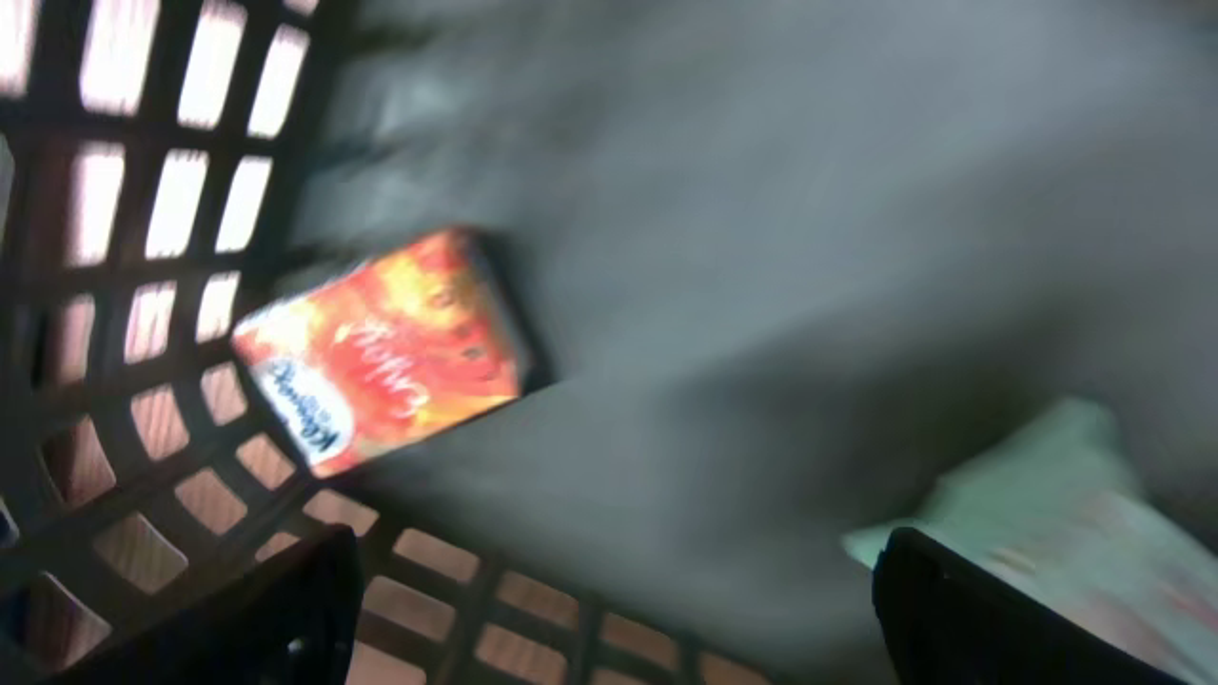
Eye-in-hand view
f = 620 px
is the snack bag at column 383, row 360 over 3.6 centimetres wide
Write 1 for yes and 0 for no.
1

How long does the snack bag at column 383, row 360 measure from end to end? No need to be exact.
Approx. 7 centimetres.

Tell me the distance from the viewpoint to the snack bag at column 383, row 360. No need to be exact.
Approx. 18 centimetres.

